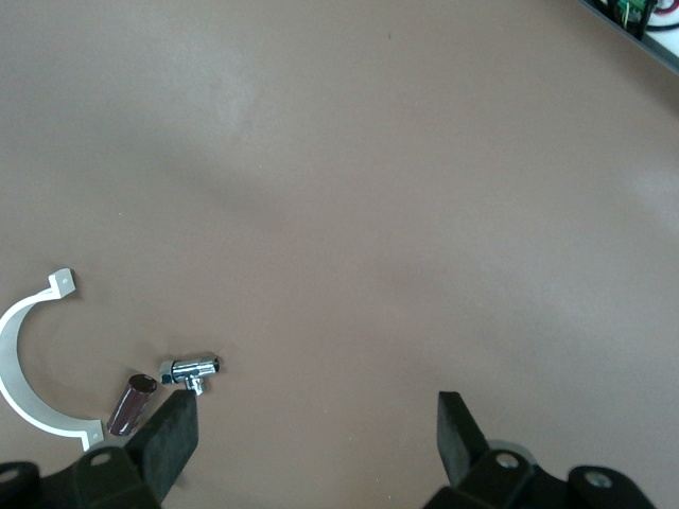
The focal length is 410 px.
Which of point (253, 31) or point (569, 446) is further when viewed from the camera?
point (569, 446)

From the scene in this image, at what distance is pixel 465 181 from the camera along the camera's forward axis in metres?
0.404

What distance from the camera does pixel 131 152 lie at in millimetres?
410

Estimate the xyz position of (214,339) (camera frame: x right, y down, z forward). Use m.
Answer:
(-0.137, 0.087, 0.440)

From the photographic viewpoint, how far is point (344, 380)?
1.453 ft

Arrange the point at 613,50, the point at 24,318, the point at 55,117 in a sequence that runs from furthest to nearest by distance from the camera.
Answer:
the point at 24,318 > the point at 55,117 > the point at 613,50

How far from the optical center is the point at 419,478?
0.460 meters

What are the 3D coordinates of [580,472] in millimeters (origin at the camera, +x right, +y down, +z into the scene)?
(58, 52, 100)

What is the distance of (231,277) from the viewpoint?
1.404 feet

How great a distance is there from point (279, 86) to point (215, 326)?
0.253 m

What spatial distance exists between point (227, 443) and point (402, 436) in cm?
19.6

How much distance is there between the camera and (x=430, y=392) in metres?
0.442

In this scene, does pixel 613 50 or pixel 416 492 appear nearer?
pixel 613 50

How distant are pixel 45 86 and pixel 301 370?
38.5 centimetres

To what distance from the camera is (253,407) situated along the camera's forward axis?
452 mm

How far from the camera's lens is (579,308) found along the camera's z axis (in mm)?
421

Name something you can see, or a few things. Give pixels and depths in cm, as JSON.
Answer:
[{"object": "white curved bracket", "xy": [12, 370], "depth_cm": 44.6}, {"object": "small metal fitting", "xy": [191, 370], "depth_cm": 42.7}, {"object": "short dark cylinder", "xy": [131, 402], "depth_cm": 42.8}]

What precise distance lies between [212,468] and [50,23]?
489 mm
